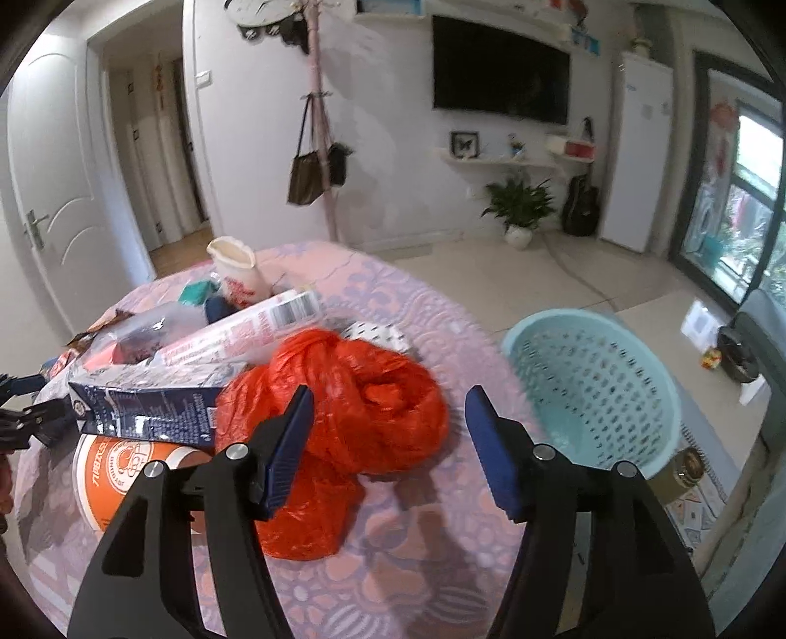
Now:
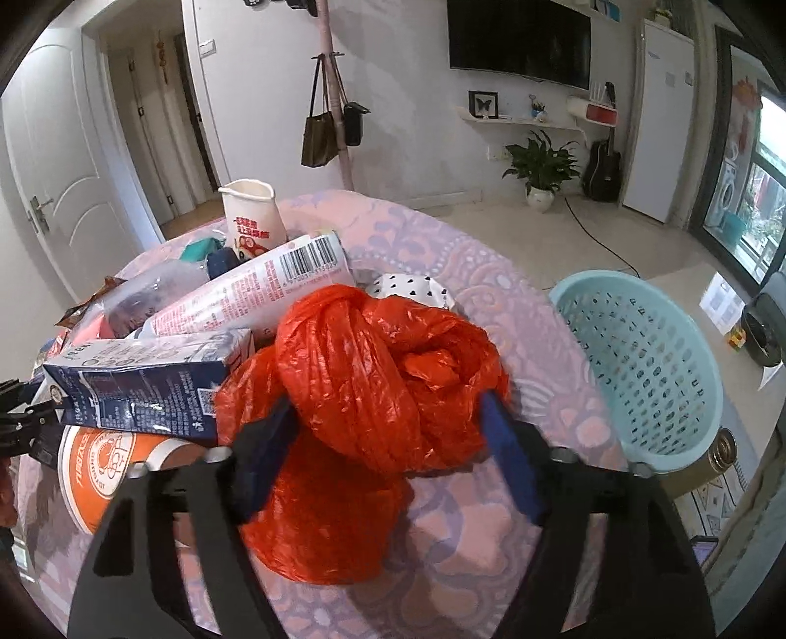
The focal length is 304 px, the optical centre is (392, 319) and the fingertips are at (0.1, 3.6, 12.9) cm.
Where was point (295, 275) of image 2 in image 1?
[284, 325]
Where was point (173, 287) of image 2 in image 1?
[175, 325]
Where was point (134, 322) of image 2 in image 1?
[141, 352]
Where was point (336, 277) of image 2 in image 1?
[315, 326]
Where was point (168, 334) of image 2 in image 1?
[178, 364]
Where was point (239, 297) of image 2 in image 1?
[238, 339]
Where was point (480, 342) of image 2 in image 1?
[424, 378]
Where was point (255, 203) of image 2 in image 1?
[239, 269]
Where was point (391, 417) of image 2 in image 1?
[354, 429]
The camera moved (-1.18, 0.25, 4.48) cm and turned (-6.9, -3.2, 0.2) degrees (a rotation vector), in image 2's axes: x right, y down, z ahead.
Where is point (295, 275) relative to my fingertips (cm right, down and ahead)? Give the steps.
In image 1: (284, 325)
Lens distortion: small
Corrected for the turn = (284, 325) rotated by (6.9, 3.2, -0.2) degrees = (302, 289)
Shift in y = 289 - 275 = 14 px
Pixels from centre = 289 - 319 = -30 px
Depth = (focal length · move down - pixels from centre · move ahead) / shift = (304 · 0.25 - (-30) · 4.48) / 14 = (76 - (-134.4)) / 14 = 210.4 / 14 = 15.0 cm
Right of the camera ≈ -5.0 cm
Down from the camera ≈ -2.3 cm
Offset = (right, down, depth) - fingertips = (-5.0, -2.3, 15.0) - (0.1, 3.6, 12.9) = (-5.1, -5.9, 2.1) cm
Would closing now pinch that exact spot? no
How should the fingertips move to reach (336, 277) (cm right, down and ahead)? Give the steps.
In image 1: (315, 326)
Lens distortion: small
Corrected for the turn = (315, 326) rotated by (6.9, 3.2, -0.2) degrees = (333, 290)
Shift in y = 290 - 277 = 13 px
Pixels from centre = 290 - 319 = -29 px
Depth = (focal length · move down - pixels from centre · move ahead) / shift = (304 · 0.25 - (-29) · 4.48) / 13 = (76 - (-129.92)) / 13 = 205.92 / 13 = 15.8 cm
Right of the camera = (x - centre x) · depth / focal length = (336 - 392) · 15.8 / 304 = -2.9 cm
Down from the camera = (y - centre y) · depth / focal length = (277 - 319) · 15.8 / 304 = -2.2 cm
Offset = (right, down, depth) - fingertips = (-2.9, -2.2, 15.8) - (0.1, 3.6, 12.9) = (-3.0, -5.8, 2.9) cm
Would closing now pinch that exact spot? no
